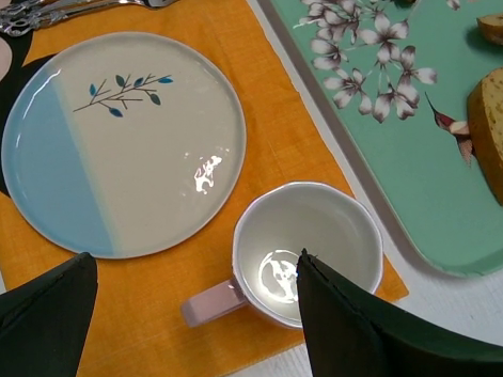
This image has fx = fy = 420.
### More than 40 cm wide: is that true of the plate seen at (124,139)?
no

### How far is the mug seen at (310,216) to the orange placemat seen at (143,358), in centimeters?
about 16.6 cm

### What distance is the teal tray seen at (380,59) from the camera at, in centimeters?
about 38.4 cm

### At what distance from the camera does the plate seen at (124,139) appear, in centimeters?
about 36.2 cm

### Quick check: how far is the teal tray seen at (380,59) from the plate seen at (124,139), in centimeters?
about 24.5 cm

